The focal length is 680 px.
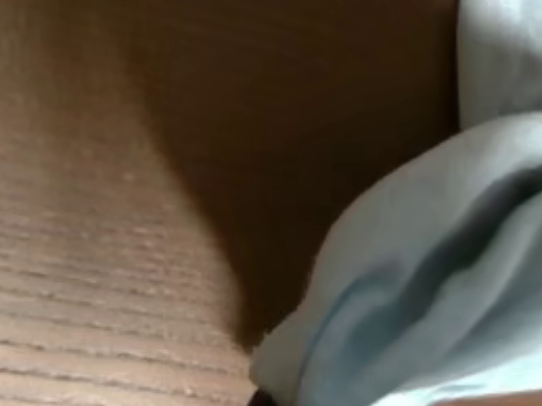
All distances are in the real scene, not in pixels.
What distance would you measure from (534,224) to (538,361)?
0.04 m

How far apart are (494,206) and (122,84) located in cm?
10.2

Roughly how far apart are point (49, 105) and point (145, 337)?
6.5 centimetres

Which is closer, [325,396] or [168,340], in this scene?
[325,396]

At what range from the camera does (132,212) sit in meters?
0.18

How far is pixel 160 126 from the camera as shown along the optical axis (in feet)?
0.58

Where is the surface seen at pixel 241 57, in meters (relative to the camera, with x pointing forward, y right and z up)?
(0.179, -0.007, 0.038)

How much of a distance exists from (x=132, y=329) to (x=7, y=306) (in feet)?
0.10

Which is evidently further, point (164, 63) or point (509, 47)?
point (509, 47)

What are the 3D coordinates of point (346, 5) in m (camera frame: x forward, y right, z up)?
(0.184, 0.021, 0.054)

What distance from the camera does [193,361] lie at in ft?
0.61

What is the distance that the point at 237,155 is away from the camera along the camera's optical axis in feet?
0.60

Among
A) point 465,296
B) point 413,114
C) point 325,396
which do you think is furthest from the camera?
point 413,114

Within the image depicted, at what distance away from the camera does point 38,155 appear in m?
0.17

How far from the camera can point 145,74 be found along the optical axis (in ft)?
0.57

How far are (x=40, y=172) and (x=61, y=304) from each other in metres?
0.03

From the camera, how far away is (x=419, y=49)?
19.1 centimetres

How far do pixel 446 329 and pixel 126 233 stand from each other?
8.4 centimetres

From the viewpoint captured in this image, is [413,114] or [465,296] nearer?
[465,296]

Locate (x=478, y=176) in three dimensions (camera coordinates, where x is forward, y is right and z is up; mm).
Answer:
(176, 55, 7)

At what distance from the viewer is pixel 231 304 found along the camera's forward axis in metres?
0.19

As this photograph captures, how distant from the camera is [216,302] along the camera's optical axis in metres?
0.19

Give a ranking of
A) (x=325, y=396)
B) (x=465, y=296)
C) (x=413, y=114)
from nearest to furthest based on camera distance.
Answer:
(x=325, y=396) < (x=465, y=296) < (x=413, y=114)
